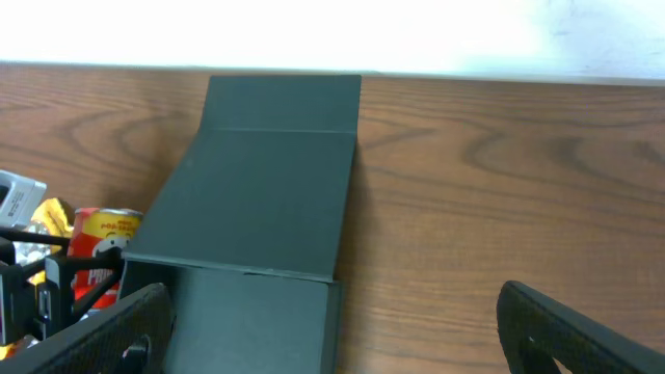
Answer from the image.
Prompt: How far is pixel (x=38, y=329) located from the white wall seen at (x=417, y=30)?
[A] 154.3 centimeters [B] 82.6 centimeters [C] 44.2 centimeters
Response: [C]

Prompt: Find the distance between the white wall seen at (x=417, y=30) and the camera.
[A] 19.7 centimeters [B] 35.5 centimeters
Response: [B]

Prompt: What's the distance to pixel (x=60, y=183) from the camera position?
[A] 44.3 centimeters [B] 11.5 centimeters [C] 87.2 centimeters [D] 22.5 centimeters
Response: [A]

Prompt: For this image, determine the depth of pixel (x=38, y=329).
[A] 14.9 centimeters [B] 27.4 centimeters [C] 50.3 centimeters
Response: [B]

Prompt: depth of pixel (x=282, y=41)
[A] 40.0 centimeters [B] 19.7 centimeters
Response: [A]

